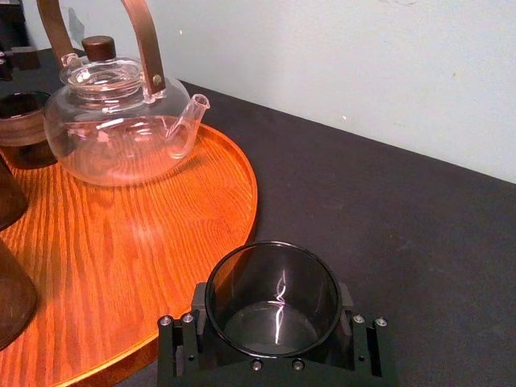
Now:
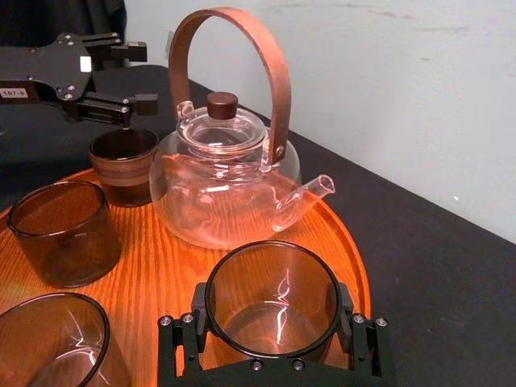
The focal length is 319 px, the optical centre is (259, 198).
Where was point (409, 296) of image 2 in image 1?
[298, 195]
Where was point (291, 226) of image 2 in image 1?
[192, 157]
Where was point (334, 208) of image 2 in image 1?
[237, 141]
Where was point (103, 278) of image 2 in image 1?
[11, 226]
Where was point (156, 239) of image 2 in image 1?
[65, 189]
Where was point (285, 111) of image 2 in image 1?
[149, 39]
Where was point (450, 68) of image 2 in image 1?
out of view
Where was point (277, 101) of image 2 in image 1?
[138, 29]
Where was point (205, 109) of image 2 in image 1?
[87, 56]
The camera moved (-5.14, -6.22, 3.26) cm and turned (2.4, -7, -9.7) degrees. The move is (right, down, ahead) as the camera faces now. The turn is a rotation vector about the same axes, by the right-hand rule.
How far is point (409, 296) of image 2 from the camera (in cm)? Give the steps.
Match in image 1: (298, 195)
Lens distortion: small
With the camera's turn undone = (298, 195) rotated by (-2.4, 7, 9.7) degrees = (337, 219)
Shift in y = 219 - 296 = -77 px
Pixels from centre = 219 - 198 = 21 px
Depth = (focal length * move down - pixels from centre * move ahead) / shift = (319 * (-6.22) - 21 * 3.26) / (-77) = (-1984.18 - 68.46) / (-77) = -2052.64 / (-77) = 26.7 cm
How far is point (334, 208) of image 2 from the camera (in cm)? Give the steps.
Match in image 1: (237, 141)
Lens distortion: small
With the camera's turn undone = (237, 141) rotated by (-2.4, 7, 9.7) degrees = (285, 155)
Shift in y = 155 - 208 = -53 px
Pixels from centre = 155 - 198 = -43 px
Depth = (focal length * move down - pixels from centre * move ahead) / shift = (319 * (-6.22) - (-43) * 3.26) / (-53) = (-1984.18 - (-140.18)) / (-53) = -1844 / (-53) = 34.8 cm
